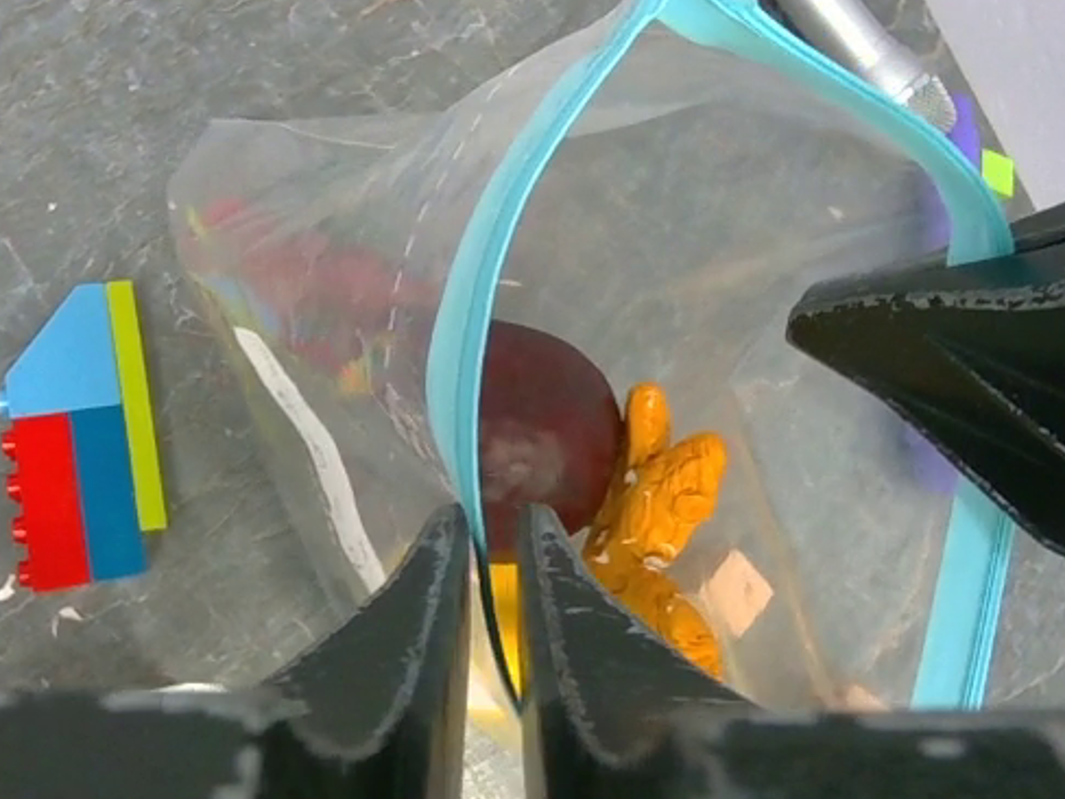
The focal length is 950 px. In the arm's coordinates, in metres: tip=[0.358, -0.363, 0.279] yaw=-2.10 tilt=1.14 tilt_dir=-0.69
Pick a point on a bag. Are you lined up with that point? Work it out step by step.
Bag: at (603, 217)
Where the gripper would land if lowered straight down: (284, 590)
Gap right in the image ~ 0.148 m
Gap up in the image ~ 0.185 m
Image right, in the arm's axes = (cos(yaw), sin(yaw)) = (cos(-2.10), sin(-2.10)) = (-0.505, -0.863)
Image up, in the arm's axes = (-sin(yaw), cos(yaw)) = (0.863, -0.505)
Move = gap right * image right + gap up * image up = 0.148 * (-0.505, -0.863) + 0.185 * (0.863, -0.505) = (0.085, -0.221) m
Goal = tip + move = (0.358, -0.363) + (0.085, -0.221) = (0.443, -0.584) m
Length of the move = sqrt(0.085**2 + (-0.221)**2) = 0.237 m
Lined up (within 0.02 m)? 0.237 >= 0.02, so no
